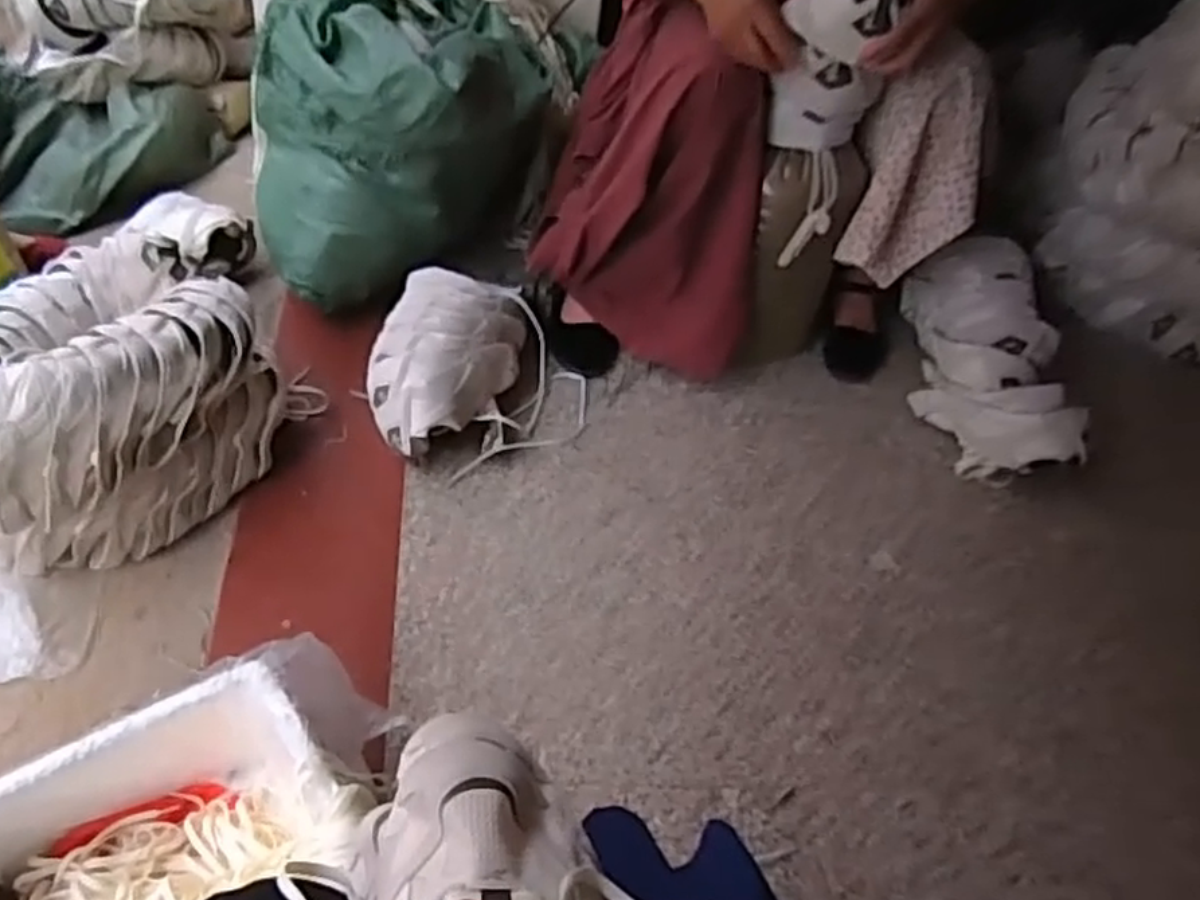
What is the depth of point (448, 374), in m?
1.251
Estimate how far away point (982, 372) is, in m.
1.256
